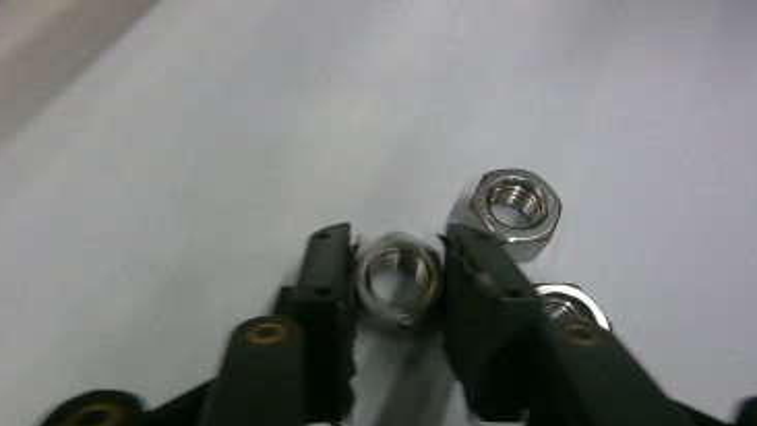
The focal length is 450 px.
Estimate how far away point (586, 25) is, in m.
0.157
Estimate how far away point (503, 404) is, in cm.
7.5
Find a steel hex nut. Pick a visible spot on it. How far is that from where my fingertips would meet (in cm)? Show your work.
Where the fingertips would meet: pixel (394, 278), depth ≈ 11.4 cm
Steel hex nut: pixel (398, 280), depth ≈ 10.2 cm
Ahead = object depth - fingertip depth = 10.2 - 11.4 = -1.2 cm
Right of the fingertips ≈ 0.0 cm
Down from the fingertips ≈ 0.0 cm
Total distance = √(ahead² + right² + down²) = √((-1.2)² + 0.0² + 0.0²) = 1.2 cm
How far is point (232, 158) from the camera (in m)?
0.130
